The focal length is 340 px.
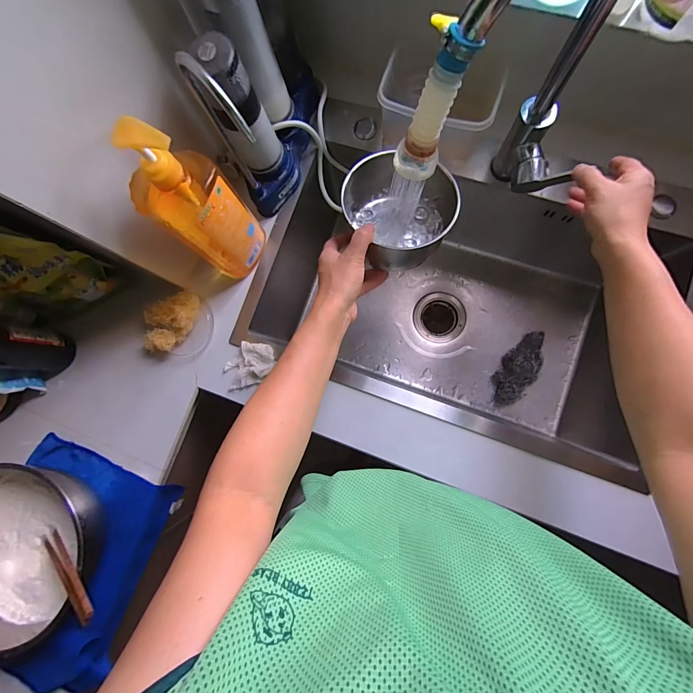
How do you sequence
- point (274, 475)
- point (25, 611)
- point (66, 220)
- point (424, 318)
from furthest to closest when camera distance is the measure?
1. point (424, 318)
2. point (25, 611)
3. point (66, 220)
4. point (274, 475)

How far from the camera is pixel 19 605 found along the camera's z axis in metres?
0.481

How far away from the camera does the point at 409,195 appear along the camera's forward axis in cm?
44.3

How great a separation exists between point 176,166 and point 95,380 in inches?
15.96

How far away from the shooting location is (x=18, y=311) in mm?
532

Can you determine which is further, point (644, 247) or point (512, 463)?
point (512, 463)

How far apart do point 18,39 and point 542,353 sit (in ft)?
2.715

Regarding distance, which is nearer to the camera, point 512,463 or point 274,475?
point 274,475

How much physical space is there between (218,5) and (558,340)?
29.90 inches

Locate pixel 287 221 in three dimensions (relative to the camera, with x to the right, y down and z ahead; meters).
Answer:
(-0.097, -0.208, 0.565)

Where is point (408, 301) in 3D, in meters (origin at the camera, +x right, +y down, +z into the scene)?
(0.136, -0.099, 0.750)

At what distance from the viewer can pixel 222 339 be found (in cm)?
55.0

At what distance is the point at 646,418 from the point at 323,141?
576 mm

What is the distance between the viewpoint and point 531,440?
49.0 cm

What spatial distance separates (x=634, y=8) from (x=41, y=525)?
1.047m

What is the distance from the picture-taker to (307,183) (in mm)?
596

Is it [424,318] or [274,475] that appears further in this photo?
[424,318]

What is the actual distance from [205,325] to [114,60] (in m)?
0.328

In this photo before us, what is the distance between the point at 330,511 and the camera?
0.379m

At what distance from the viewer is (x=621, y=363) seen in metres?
0.323

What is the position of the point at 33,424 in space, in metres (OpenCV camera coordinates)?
(-0.519, 0.129, 0.564)

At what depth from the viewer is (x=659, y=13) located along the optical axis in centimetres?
37.9

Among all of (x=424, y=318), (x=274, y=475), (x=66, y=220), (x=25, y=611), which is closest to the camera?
(x=274, y=475)
